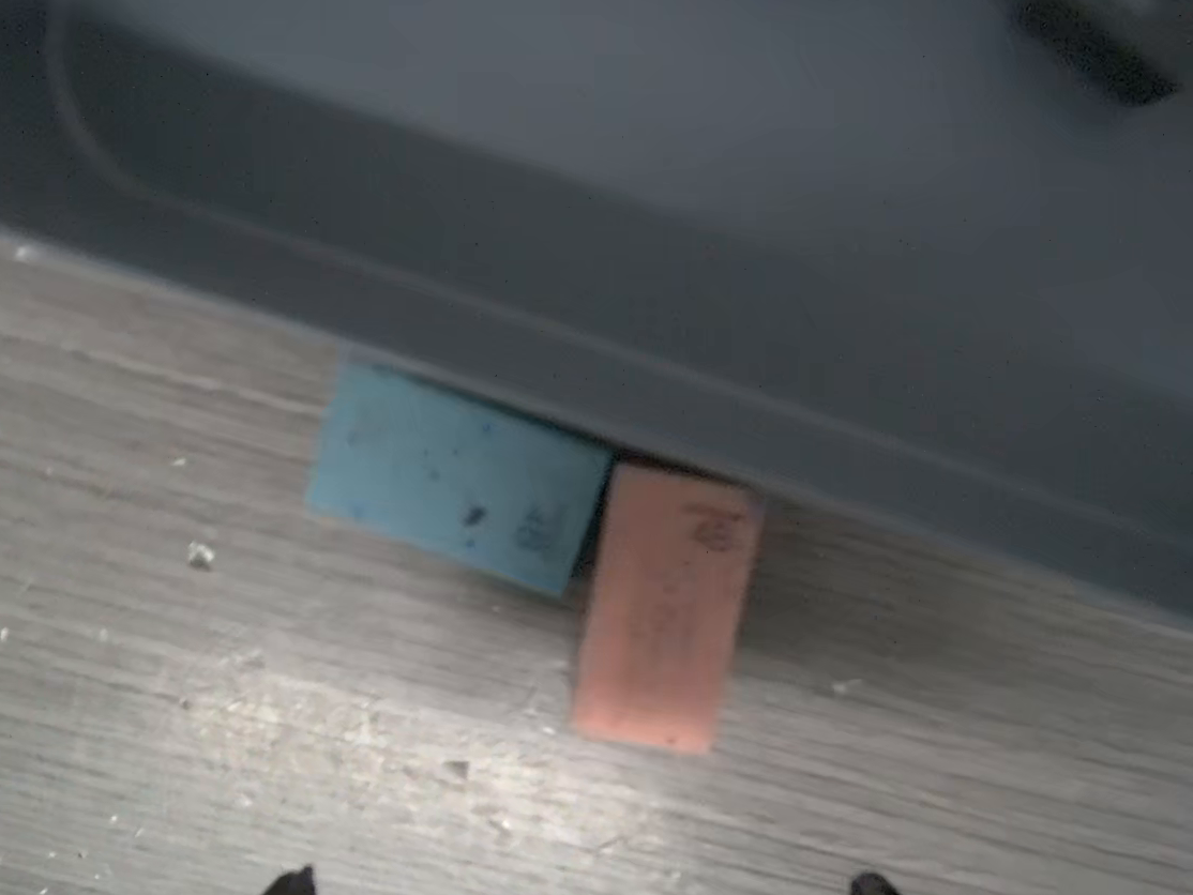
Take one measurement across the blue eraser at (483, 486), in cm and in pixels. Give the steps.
Actual size ~ 4.3 cm
Edges: (322, 430), (589, 523)
Size in pixels = sqrt((589 - 322)**2 + (523 - 430)**2) = 283 px
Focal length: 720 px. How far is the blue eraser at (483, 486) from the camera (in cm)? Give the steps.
Distance = focal length * actual size / size in pixels = 720 * 4.3 / 283 = 10.9 cm
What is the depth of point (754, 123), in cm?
11.3
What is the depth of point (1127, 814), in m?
0.14
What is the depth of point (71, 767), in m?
0.13
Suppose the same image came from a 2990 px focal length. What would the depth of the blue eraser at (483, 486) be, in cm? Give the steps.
Distance = focal length * actual size / size in pixels = 2990 * 4.3 / 283 = 45.4 cm
